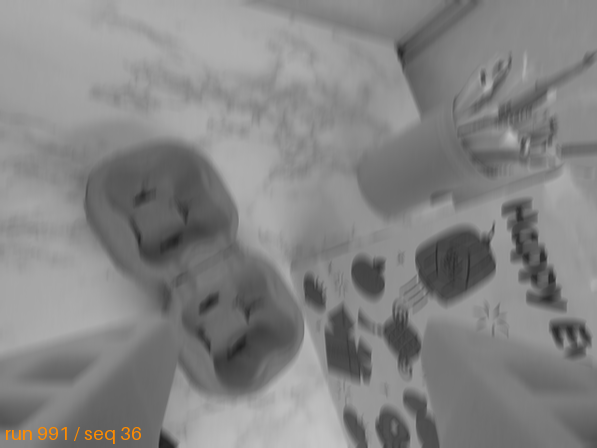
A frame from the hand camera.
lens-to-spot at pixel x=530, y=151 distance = 397 mm
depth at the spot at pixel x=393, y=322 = 309 mm
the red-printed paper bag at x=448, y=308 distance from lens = 266 mm
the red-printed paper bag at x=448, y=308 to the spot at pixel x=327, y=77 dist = 415 mm
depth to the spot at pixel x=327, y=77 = 561 mm
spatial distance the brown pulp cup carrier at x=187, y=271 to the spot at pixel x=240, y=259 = 49 mm
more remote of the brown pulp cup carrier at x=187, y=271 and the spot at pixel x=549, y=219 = The brown pulp cup carrier at x=187, y=271
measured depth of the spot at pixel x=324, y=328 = 384 mm
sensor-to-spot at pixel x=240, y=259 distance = 314 mm
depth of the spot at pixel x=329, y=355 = 382 mm
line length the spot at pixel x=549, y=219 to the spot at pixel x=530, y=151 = 232 mm
